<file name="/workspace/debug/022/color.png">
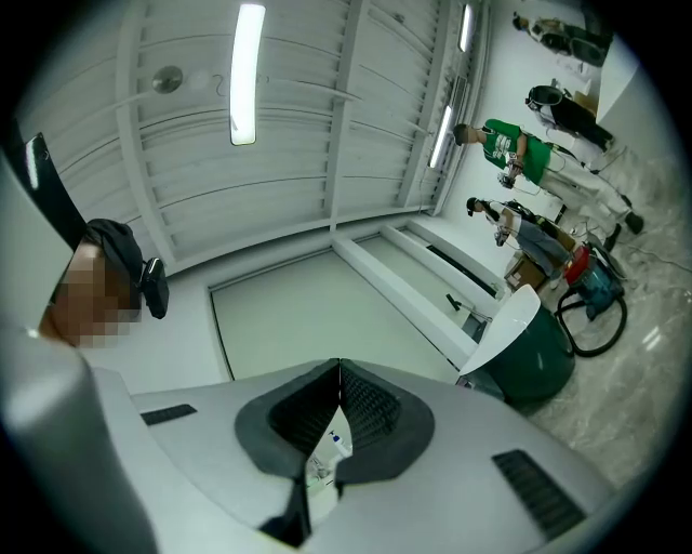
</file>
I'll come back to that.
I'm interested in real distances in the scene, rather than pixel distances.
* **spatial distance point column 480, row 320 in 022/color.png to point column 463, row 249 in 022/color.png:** 130 centimetres
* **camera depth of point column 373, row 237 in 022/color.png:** 264 centimetres
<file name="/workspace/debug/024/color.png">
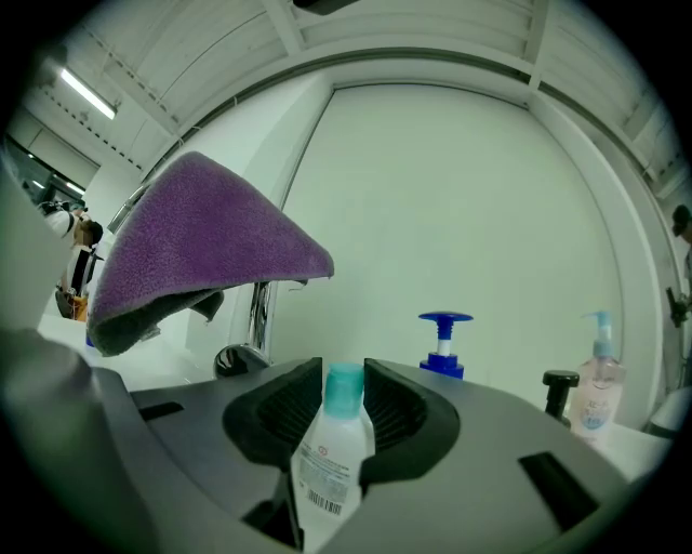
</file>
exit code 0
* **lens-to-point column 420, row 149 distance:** 47 centimetres
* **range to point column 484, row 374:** 28 centimetres
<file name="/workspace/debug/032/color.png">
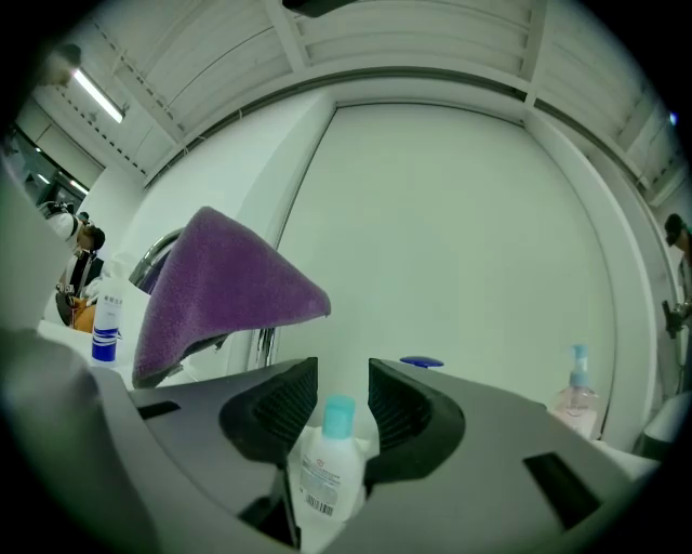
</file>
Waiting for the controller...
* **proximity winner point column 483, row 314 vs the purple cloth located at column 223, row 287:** the purple cloth located at column 223, row 287
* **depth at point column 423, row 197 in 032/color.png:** 48 centimetres
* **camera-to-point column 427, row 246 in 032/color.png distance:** 43 centimetres
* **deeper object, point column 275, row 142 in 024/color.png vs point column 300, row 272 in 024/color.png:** point column 275, row 142 in 024/color.png
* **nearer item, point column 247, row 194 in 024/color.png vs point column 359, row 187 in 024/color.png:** point column 247, row 194 in 024/color.png
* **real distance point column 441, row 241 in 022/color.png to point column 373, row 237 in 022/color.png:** 127 centimetres
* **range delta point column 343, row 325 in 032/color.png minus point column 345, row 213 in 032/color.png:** -11 centimetres
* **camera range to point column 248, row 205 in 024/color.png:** 11 centimetres
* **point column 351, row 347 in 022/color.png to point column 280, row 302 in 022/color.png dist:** 78 centimetres
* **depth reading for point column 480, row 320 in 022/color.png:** 180 centimetres
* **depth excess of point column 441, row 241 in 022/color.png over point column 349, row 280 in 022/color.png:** 81 centimetres
